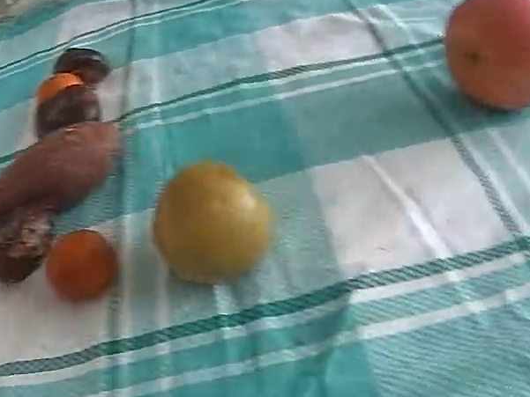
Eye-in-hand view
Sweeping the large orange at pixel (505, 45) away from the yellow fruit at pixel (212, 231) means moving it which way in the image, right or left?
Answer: right
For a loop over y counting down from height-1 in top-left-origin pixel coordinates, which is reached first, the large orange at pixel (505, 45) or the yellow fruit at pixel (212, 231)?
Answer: the yellow fruit
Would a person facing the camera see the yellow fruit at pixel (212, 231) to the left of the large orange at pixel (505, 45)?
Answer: no
